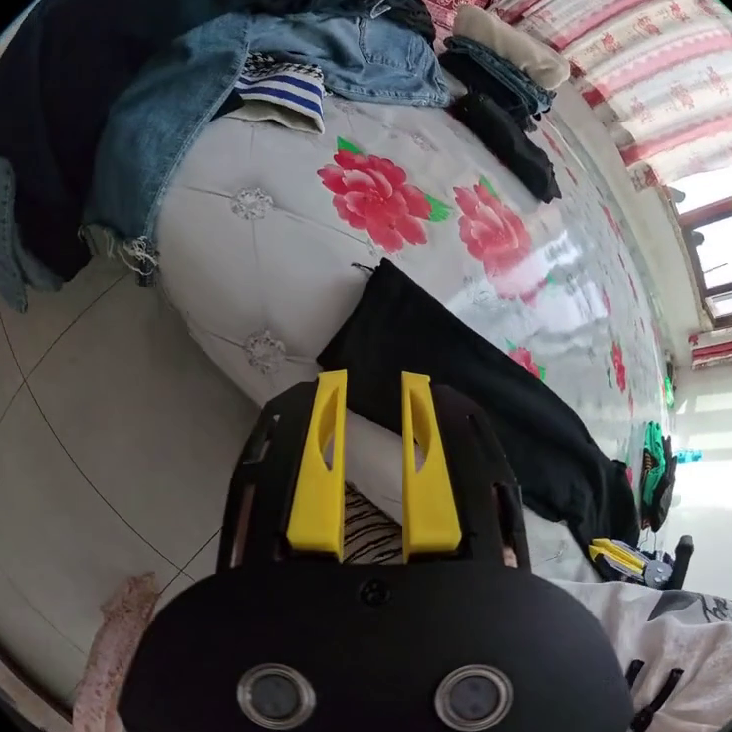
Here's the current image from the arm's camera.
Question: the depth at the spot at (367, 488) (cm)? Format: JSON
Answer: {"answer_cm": 23.7}

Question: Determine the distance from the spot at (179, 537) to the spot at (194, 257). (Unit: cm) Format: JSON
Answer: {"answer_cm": 108.1}

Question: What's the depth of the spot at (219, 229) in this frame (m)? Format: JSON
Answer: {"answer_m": 0.194}

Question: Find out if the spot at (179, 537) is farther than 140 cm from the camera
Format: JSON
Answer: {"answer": false}

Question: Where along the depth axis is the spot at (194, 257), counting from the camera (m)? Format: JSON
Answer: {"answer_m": 0.193}

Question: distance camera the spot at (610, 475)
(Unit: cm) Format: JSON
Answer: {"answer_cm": 41.0}

